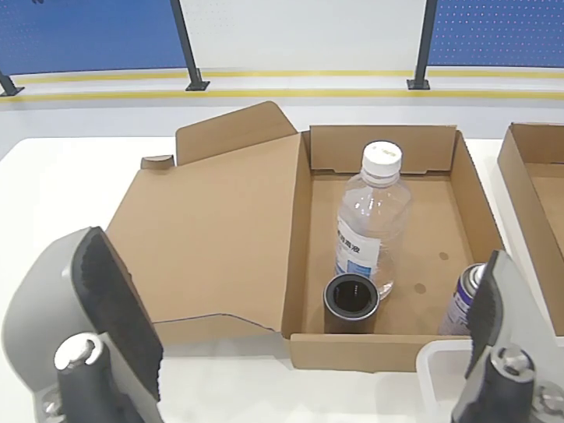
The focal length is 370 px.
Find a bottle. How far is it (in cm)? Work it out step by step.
Location: (375, 206)
Edges: (339, 210), (405, 225)
Apparent size = √((405 − 339)² + (225 − 210)²) = 68 px
Actual size ≈ 5.8 cm
Depth = focal length × actual size ÷ apparent size = 370 × 5.8 ÷ 68 = 31.6 cm
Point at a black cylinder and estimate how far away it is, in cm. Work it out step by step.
Location: (350, 301)
Edges: (351, 273), (351, 333)
Apparent size = 333 − 273 = 60 px
Actual size ≈ 5.4 cm
Depth = focal length × actual size ÷ apparent size = 370 × 5.4 ÷ 60 = 33.3 cm
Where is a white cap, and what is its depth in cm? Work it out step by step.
Location: (382, 157)
Edges: (379, 185), (383, 141)
Apparent size = √((383 − 379)² + (185 − 141)²) = 44 px
Actual size ≈ 3.5 cm
Depth = focal length × actual size ÷ apparent size = 370 × 3.5 ÷ 44 = 29.4 cm
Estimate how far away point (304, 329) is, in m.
0.392
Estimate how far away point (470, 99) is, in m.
2.183
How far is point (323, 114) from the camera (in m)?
2.165
